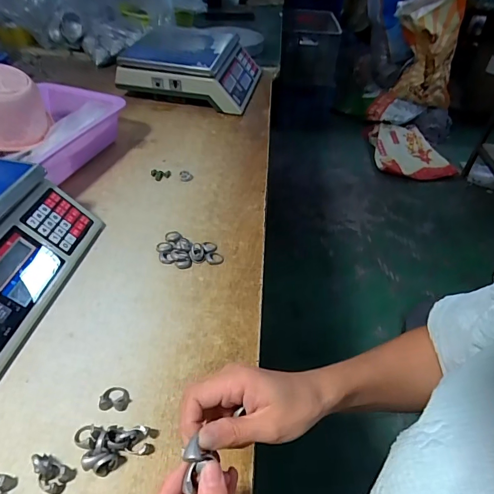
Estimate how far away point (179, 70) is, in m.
0.91
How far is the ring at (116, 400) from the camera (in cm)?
39.2
